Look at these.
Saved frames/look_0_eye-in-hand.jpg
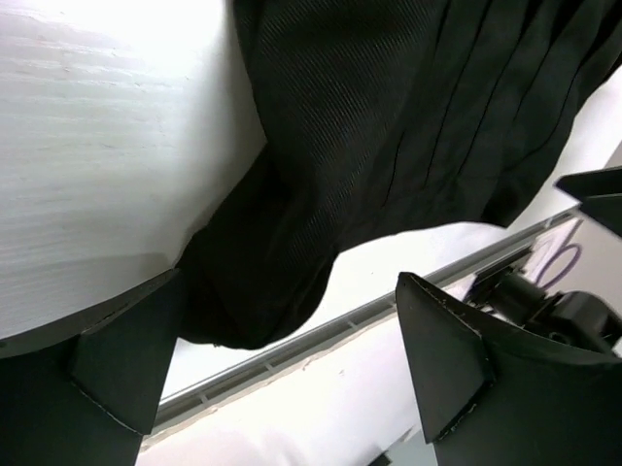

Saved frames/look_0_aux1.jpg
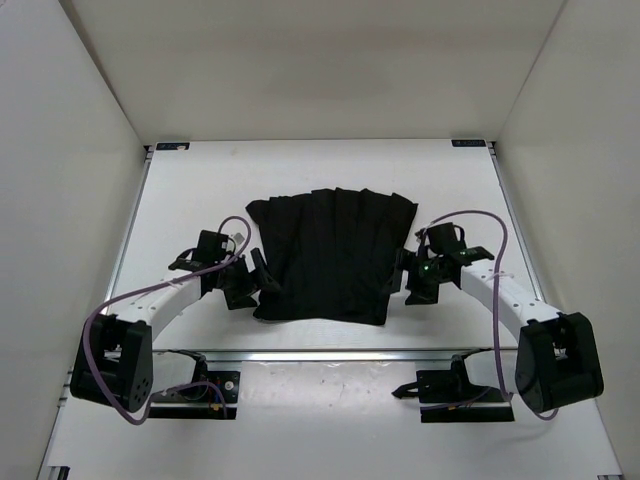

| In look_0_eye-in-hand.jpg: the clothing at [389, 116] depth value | 14 cm |
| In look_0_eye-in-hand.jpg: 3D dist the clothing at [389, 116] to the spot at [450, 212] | 18 cm |
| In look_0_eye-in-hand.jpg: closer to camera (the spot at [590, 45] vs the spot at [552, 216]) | the spot at [590, 45] |
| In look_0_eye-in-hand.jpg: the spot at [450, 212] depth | 30 cm |
